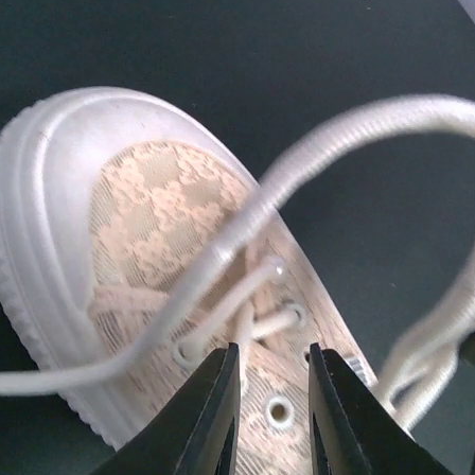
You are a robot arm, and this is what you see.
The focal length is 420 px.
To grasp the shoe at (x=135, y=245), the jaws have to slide left.
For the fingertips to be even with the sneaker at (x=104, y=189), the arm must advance 0.038 m.
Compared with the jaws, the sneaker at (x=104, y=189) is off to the left.
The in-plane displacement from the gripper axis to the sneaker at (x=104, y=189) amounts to 0.049 m to the left and 0.030 m up.
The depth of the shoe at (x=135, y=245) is 0.129 m.
